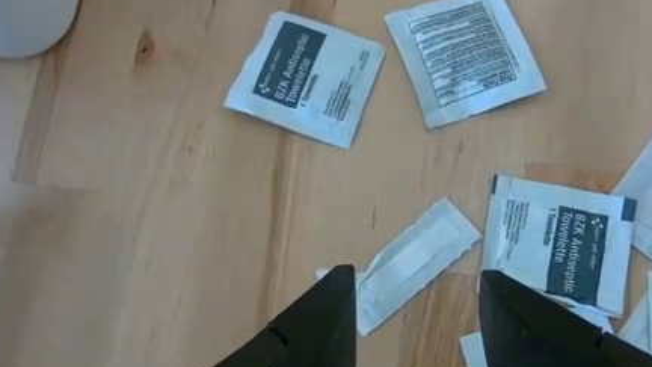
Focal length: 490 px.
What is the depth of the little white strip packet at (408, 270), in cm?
19.2
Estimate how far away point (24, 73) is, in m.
0.219
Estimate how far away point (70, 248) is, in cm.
20.3
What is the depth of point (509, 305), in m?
0.087
